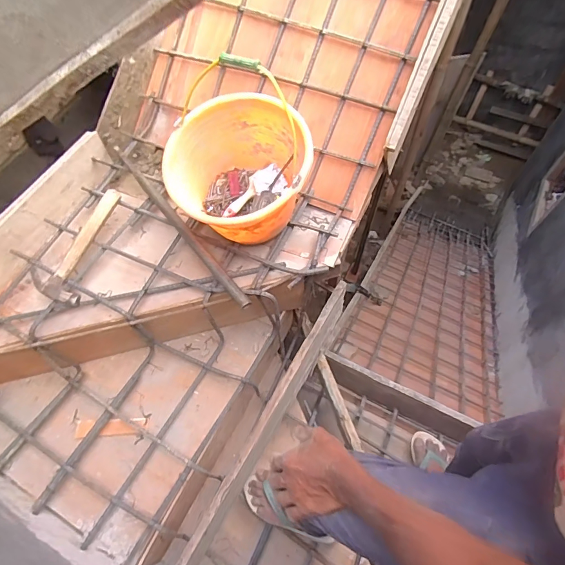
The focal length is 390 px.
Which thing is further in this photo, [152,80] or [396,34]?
[152,80]

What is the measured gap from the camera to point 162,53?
3.495 ft

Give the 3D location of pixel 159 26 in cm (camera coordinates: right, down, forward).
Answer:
(-15.8, -33.0, 50.6)

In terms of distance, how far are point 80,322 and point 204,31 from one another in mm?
841

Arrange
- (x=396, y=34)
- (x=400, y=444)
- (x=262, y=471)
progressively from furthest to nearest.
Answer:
(x=400, y=444)
(x=262, y=471)
(x=396, y=34)

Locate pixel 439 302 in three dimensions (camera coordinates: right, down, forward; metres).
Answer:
(0.879, 0.114, 2.196)

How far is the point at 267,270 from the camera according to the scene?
0.922 meters

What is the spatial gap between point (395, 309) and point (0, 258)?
66.39 inches

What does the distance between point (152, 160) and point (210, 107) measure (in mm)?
398

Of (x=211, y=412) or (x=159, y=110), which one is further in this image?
(x=159, y=110)

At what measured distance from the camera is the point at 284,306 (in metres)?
1.076

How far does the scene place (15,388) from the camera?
1.010 m

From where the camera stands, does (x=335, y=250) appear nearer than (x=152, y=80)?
Yes

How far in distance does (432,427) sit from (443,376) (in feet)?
1.457

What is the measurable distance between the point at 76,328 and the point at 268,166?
1.891 feet

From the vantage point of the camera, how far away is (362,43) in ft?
3.094

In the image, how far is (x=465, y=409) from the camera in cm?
155.7

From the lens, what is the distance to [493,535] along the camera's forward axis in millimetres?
444

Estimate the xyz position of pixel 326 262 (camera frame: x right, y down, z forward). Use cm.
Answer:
(10.7, -4.9, 95.3)

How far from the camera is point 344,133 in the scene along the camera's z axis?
3.148 ft

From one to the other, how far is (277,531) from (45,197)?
1.017m

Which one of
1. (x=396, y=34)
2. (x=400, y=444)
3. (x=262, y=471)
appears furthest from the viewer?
(x=400, y=444)

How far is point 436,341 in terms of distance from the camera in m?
1.908
